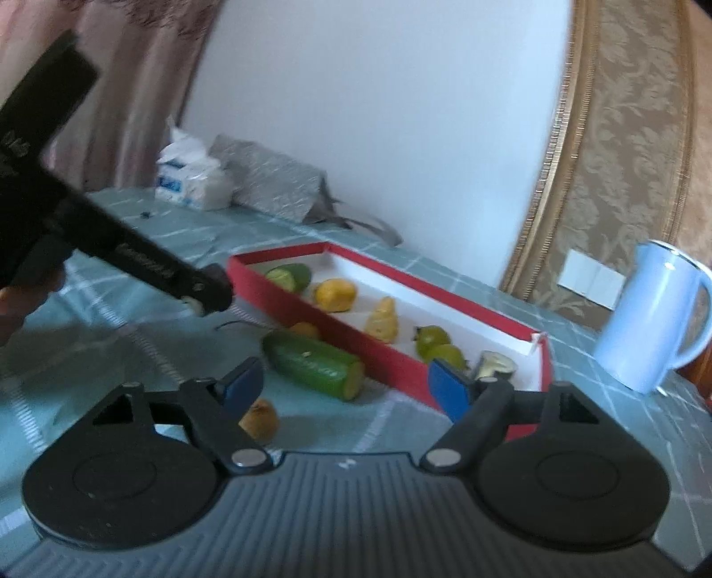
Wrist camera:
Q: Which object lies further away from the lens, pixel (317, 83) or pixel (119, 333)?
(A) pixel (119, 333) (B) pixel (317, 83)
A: (B) pixel (317, 83)
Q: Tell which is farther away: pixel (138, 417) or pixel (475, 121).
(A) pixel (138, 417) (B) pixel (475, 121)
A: (B) pixel (475, 121)
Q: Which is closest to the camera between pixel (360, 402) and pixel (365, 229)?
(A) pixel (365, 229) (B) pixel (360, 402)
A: (B) pixel (360, 402)
